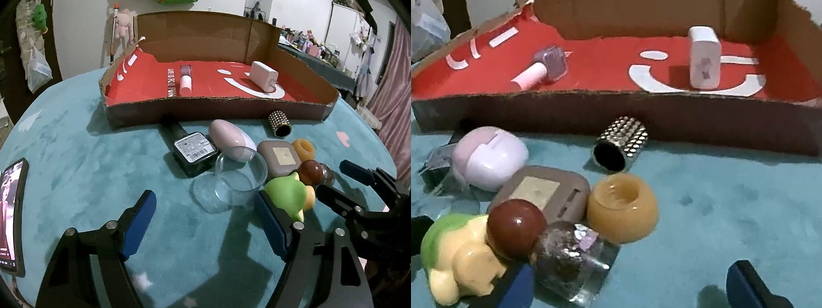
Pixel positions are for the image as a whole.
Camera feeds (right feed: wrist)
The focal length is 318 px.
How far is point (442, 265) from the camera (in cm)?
11.4
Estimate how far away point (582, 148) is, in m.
0.215
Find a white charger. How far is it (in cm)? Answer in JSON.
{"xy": [704, 59], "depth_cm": 25.0}
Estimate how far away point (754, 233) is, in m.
0.149
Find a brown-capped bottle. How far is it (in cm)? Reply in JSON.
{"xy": [566, 258], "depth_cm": 11.5}
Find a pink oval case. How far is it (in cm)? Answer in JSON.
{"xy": [490, 157], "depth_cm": 17.3}
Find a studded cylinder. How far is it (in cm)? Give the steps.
Position in the image: (623, 144)
Edge pixels: (603, 168), (636, 119)
Span in pixels = √((636 − 603)² + (168 − 119)²) = 59 px
True span ≈ 3.6 cm
Depth = focal length × true span ÷ span in pixels = 318 × 3.6 ÷ 59 = 19.4 cm
